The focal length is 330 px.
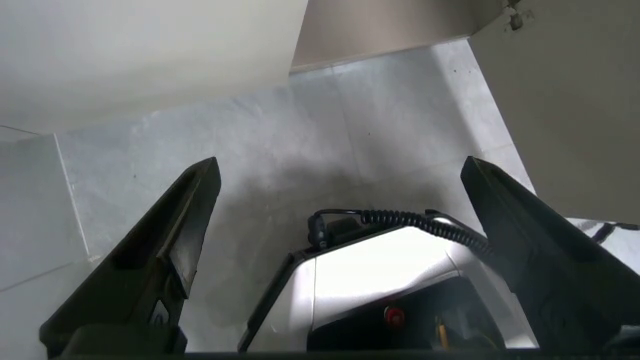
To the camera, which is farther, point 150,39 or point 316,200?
point 316,200

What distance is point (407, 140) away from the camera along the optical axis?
2.408 feet

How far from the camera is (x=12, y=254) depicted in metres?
0.443

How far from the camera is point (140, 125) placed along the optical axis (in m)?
0.636

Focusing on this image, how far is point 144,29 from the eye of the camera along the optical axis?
0.293 metres

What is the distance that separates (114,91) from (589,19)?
2.083ft

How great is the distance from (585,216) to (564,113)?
195mm

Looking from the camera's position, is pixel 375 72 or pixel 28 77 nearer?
pixel 28 77

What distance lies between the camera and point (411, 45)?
0.587 metres

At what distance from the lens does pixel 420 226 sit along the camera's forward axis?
0.472 m

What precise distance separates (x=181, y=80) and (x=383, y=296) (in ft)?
1.361

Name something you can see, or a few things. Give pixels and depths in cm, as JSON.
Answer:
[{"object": "floor", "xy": [300, 130], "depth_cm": 69.4}]

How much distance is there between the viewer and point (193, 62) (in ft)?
1.275

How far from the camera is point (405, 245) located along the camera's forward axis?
0.472 meters

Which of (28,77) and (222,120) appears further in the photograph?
(222,120)

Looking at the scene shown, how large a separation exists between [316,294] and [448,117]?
20.84 inches

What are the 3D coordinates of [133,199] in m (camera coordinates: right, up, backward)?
(-0.362, -0.025, -0.634)

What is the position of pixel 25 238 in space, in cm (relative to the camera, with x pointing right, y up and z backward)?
(-43.4, -7.7, -47.5)
